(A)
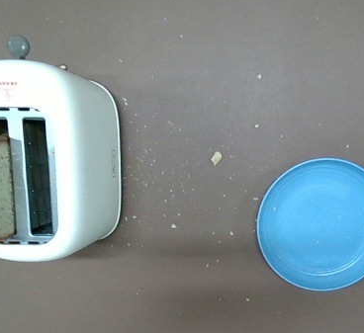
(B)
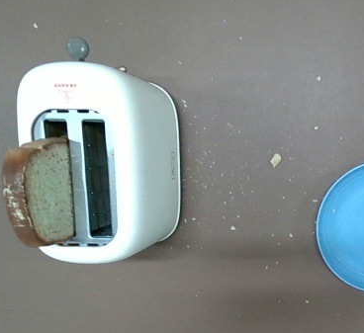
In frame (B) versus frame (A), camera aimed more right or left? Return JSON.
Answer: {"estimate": "left"}
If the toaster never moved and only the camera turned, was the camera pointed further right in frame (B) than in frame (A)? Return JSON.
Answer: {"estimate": "no"}
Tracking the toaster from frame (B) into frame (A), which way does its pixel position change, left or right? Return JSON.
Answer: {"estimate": "left"}
